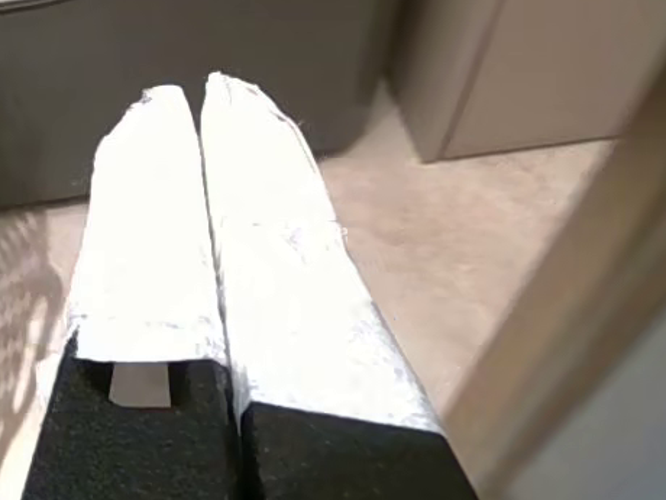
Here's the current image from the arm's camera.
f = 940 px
nearest pick (point (614,345), point (174,13))	Point (614,345).
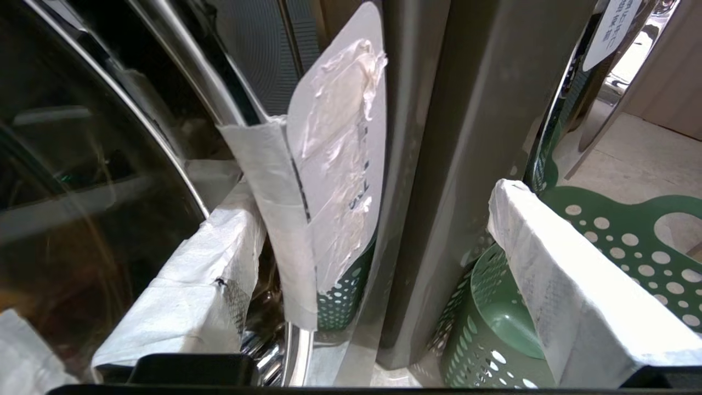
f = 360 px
nearest pick (the taped white tag at (334,164), point (486,108))	The taped white tag at (334,164).
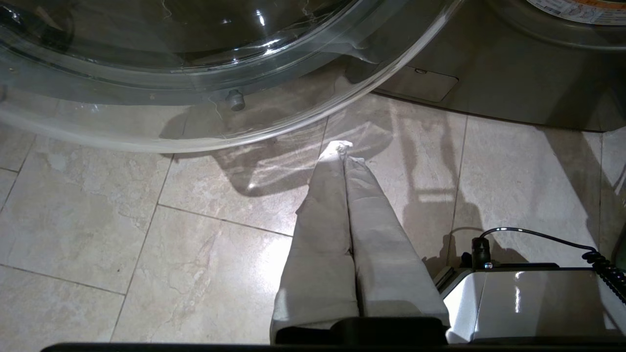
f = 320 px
nearest pick (point (531,105), point (582,268))	Point (582,268).
